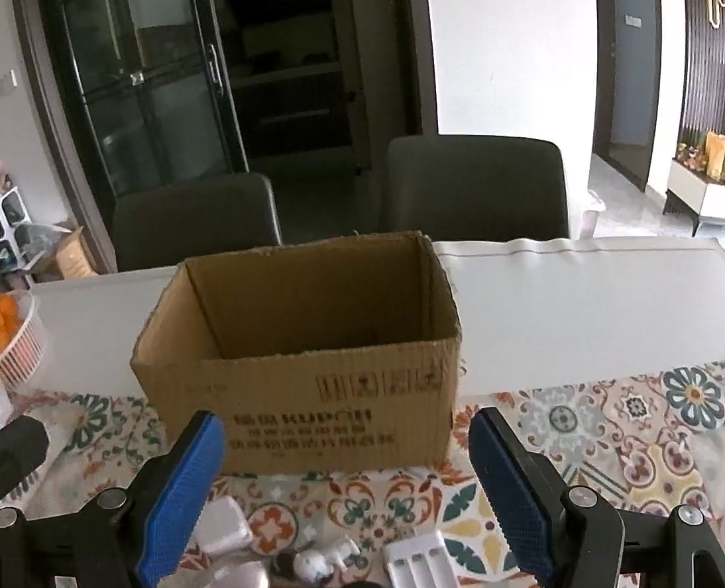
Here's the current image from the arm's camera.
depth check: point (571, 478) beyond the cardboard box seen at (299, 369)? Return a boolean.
true
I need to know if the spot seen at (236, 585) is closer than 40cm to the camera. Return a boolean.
true
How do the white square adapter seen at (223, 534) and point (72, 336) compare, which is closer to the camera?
the white square adapter seen at (223, 534)
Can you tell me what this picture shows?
An open box sits on a table partly covered with a floral tile pattern, with small white items in front of it, two dark chairs behind it and gripper parts at the lower edges.
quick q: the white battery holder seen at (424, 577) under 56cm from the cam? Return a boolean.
true
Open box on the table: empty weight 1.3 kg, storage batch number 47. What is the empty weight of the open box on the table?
The open box weighs 1.3 kg when empty.
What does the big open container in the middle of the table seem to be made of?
It seems to be made of corrugated cardboard.
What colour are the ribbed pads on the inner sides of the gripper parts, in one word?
Blue
